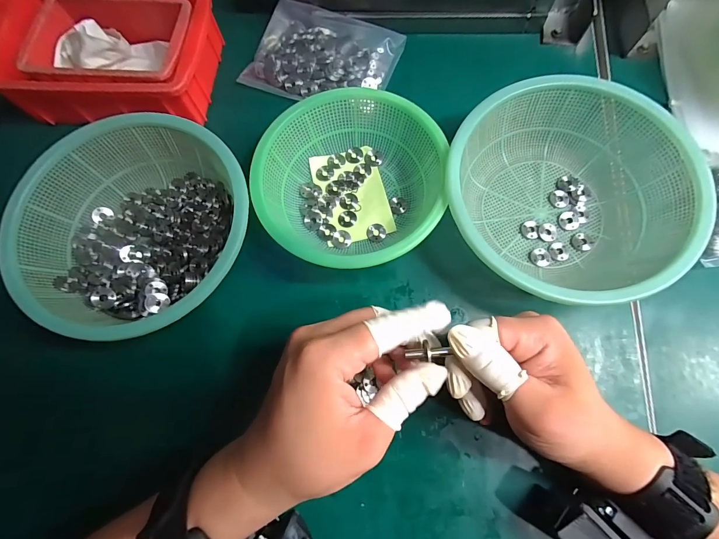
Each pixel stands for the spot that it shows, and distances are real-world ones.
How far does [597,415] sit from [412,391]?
0.362 feet

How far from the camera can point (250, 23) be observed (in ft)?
1.41

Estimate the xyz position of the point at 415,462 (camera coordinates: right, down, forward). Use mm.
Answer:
(43, 149, 268)

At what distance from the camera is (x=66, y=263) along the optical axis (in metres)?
0.30

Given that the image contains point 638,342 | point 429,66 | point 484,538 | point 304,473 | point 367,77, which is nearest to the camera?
point 304,473

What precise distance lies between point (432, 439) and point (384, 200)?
208 mm

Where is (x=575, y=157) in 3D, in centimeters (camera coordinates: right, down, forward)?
(20.3, -10.5, 32.6)

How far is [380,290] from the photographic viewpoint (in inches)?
12.10

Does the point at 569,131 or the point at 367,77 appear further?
the point at 367,77

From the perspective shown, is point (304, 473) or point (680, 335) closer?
point (304, 473)

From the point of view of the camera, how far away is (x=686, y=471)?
0.658ft

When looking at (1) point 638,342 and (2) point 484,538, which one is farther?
(1) point 638,342

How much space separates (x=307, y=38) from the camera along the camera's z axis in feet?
1.24

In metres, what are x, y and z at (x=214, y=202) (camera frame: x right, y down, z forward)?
(-0.137, -0.063, 0.329)

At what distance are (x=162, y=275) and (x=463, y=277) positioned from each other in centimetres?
26.7

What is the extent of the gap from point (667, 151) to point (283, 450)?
0.35m

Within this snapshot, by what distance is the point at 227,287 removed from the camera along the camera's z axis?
0.30 metres

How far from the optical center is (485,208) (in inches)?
12.80

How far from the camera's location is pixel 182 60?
0.32 m

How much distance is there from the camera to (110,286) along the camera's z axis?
0.30m

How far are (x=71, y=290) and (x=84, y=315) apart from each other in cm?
3.7

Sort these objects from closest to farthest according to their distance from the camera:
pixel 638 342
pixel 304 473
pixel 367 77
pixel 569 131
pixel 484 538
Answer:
pixel 304 473 → pixel 484 538 → pixel 638 342 → pixel 569 131 → pixel 367 77

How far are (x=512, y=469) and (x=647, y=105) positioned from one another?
1.000ft
